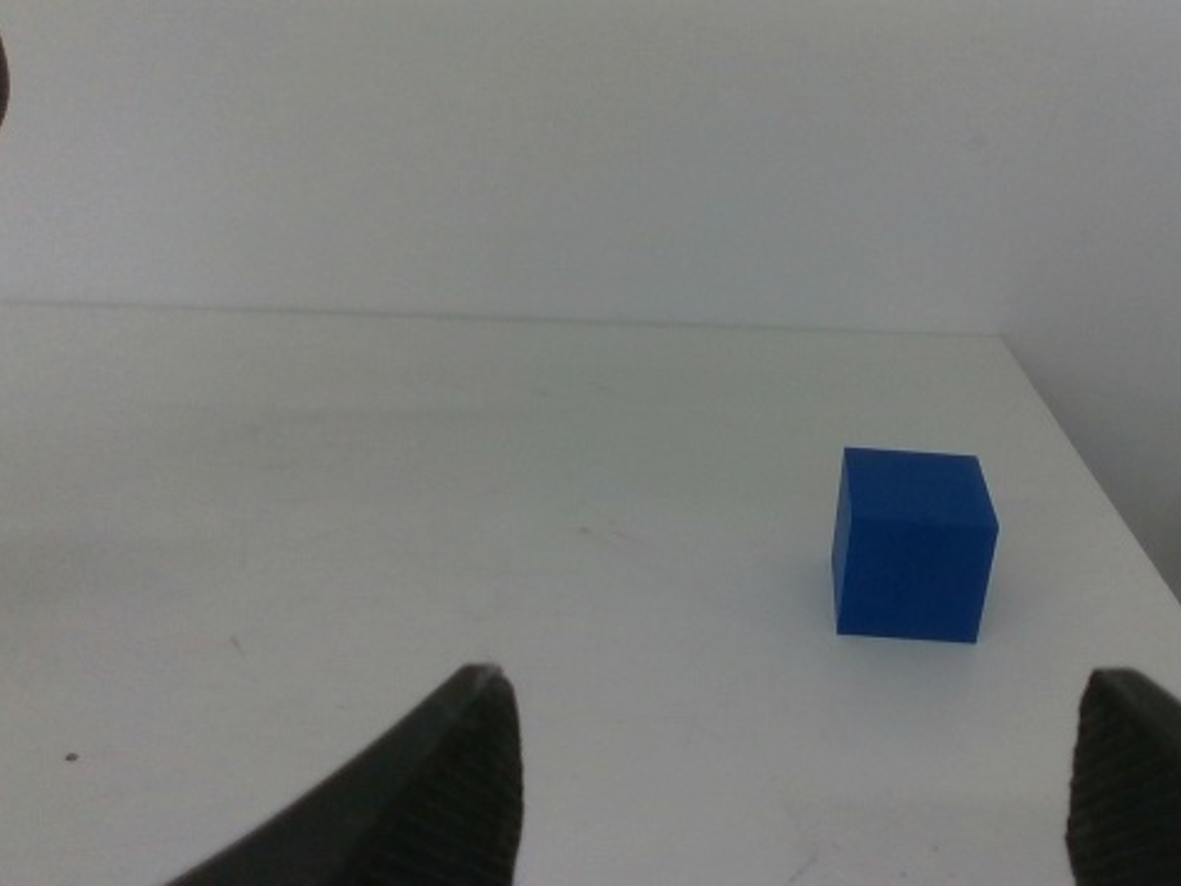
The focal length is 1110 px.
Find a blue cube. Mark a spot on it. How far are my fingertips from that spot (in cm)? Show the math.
Where the fingertips would meet: at (798, 748), depth ≈ 11.9 cm
Blue cube: at (911, 542), depth ≈ 37.0 cm
Ahead = object depth − fingertip depth = 37.0 − 11.9 = 25.1 cm
Right of the fingertips ≈ 5.3 cm
Down from the fingertips ≈ -0.1 cm
Total distance = √(ahead² + right² + down²) = √(25.1² + 5.3² + (-0.1)²) = 25.7 cm
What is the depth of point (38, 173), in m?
0.590
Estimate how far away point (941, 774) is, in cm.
33.5
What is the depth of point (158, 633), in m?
0.374
